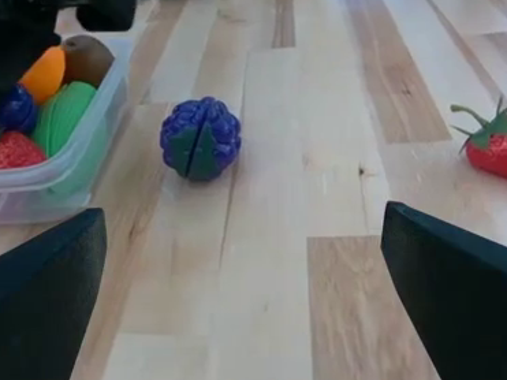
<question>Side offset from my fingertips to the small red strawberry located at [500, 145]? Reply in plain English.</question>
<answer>That's 142 millimeters right.</answer>
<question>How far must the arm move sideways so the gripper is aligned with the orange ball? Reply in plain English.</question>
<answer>113 millimeters left, approximately.</answer>
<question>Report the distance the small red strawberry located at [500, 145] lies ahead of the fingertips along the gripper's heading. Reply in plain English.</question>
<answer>Still 115 millimeters.</answer>
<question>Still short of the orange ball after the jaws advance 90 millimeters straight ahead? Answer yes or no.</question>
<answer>yes</answer>
